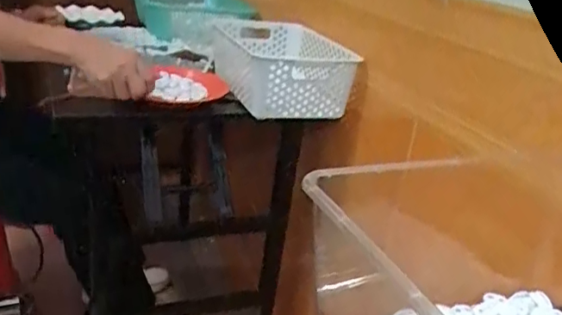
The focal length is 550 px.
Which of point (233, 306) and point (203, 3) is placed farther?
point (203, 3)

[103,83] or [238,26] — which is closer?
[103,83]

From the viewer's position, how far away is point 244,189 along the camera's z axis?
119.6 centimetres

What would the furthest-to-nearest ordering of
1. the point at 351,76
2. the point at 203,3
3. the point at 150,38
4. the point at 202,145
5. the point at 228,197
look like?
the point at 203,3
the point at 150,38
the point at 228,197
the point at 202,145
the point at 351,76

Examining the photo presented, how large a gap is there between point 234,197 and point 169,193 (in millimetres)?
146

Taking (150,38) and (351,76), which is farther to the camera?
(150,38)

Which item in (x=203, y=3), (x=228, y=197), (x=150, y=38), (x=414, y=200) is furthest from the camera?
(x=203, y=3)

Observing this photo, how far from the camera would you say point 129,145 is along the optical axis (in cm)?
102.9

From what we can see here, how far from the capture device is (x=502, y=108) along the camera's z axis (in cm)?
83.4

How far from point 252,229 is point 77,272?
1.628 ft

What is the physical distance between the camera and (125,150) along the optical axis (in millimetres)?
1046

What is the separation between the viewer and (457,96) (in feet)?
2.703

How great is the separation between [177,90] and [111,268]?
1.936 ft

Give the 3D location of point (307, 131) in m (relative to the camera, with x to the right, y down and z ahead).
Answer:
(0.051, -0.051, 1.072)

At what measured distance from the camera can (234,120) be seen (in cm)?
104.9

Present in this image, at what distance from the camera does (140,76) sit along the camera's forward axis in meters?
0.945

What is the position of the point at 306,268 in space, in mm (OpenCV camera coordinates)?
(55, 243, 1199)

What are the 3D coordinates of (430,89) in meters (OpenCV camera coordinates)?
(0.222, -0.100, 0.816)

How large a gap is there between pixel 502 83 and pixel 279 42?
0.574 meters

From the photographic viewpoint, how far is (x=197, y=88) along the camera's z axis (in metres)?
1.075

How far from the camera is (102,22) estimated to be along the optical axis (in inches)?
59.30

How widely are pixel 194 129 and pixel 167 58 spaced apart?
0.377 m

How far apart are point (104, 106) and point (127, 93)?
6.7cm
